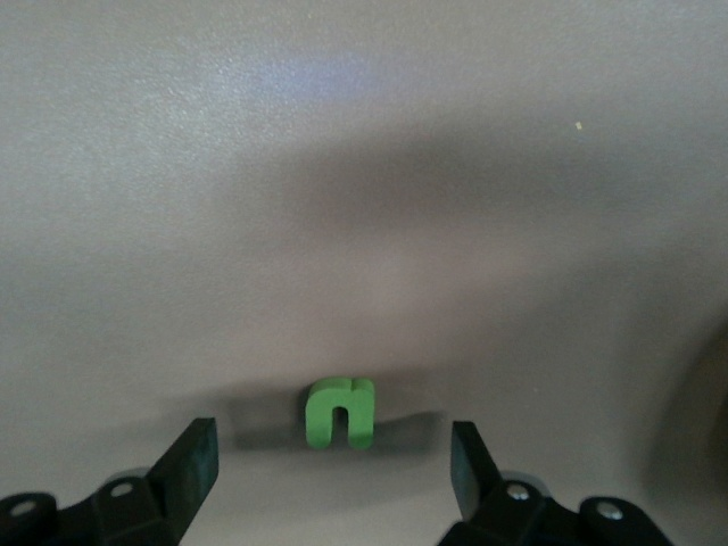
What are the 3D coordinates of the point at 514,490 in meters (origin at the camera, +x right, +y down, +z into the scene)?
(0.036, 0.053, 0.106)

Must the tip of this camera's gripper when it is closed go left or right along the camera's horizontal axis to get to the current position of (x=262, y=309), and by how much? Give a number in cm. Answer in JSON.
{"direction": "left", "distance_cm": 2.4}

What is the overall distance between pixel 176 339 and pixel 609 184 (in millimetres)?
150

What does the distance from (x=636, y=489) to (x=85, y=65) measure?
0.775ft

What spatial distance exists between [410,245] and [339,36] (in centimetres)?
6.4

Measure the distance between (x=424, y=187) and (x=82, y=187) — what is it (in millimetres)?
107

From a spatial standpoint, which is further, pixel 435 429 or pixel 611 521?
pixel 435 429

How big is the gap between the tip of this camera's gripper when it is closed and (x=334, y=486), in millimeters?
21

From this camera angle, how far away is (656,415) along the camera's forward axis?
15.7 cm

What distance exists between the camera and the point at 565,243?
14.1 cm

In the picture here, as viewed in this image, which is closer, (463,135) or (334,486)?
(463,135)

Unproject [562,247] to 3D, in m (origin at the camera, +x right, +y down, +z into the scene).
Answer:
(0.063, -0.009, 0.141)

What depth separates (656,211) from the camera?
0.137m

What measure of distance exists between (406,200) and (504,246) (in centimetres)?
3.5

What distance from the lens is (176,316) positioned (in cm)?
14.8

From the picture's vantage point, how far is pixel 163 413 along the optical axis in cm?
15.8

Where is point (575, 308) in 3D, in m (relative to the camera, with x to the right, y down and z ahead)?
(0.070, 0.011, 0.146)

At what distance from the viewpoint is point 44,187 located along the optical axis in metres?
0.137

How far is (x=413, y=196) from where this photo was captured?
5.39 inches

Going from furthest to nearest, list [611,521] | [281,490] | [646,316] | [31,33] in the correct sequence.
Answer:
[281,490] → [646,316] → [31,33] → [611,521]

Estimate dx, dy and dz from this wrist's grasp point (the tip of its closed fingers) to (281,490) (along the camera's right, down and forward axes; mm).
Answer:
(-22, 23, 4)

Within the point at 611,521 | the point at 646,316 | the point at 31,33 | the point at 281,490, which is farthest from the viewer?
the point at 281,490

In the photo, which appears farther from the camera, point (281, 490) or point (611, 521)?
point (281, 490)

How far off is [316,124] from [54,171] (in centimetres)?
8.3

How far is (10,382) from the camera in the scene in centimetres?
15.6

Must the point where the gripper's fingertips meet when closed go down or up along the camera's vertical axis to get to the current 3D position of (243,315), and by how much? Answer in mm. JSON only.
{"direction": "up", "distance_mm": 46}

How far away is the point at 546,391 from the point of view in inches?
6.11
